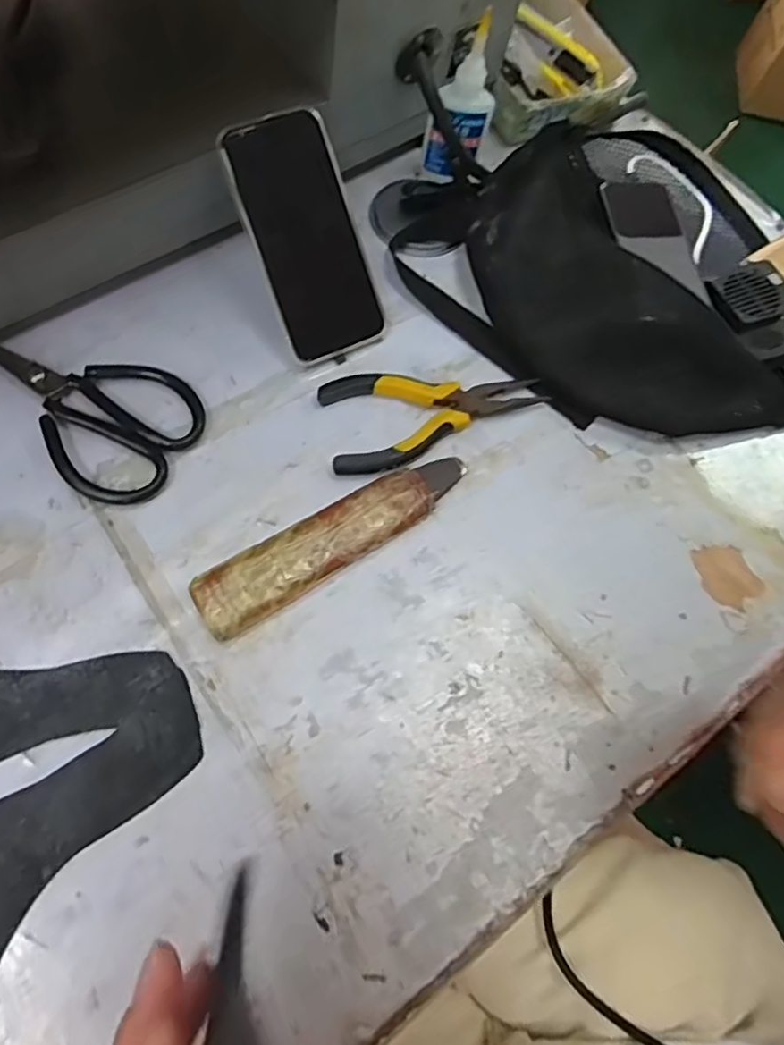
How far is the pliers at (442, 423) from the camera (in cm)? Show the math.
Edges: (318, 390), (546, 401)
Physical size across the view ~ 15.5 cm
Size in pixels = sqrt((546 - 318)**2 + (401 - 390)**2) = 228 px
Focal length ~ 650 px
Depth = focal length * physical size / size in pixels = 650 * 15.5 / 228 = 44.2 cm
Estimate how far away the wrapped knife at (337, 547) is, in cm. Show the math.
Edges: (201, 617), (460, 461)
Physical size across the view ~ 18.9 cm
Size in pixels = sqrt((460 - 201)**2 + (617 - 461)**2) = 302 px
Depth = focal length * physical size / size in pixels = 650 * 18.9 / 302 = 40.7 cm
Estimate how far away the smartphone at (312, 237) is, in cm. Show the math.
Edges: (264, 116), (340, 361)
Physical size across the view ~ 17.7 cm
Size in pixels = sqrt((340 - 264)**2 + (361 - 116)**2) = 257 px
Depth = focal length * physical size / size in pixels = 650 * 17.7 / 257 = 44.8 cm
